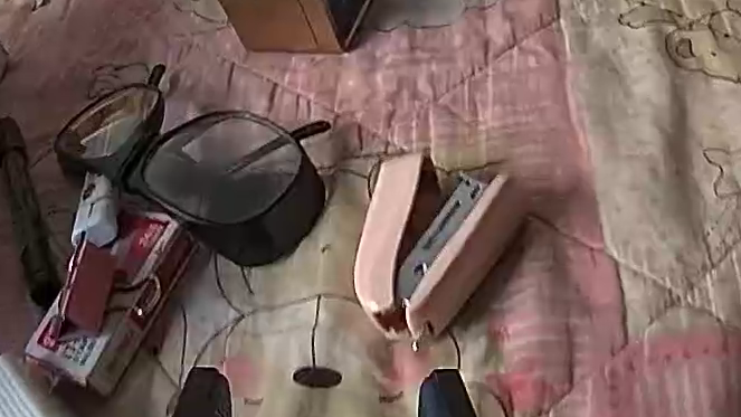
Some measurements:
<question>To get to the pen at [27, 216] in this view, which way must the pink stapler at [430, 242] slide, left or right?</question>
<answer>Left.</answer>
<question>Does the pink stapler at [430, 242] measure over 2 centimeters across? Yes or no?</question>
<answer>Yes.</answer>
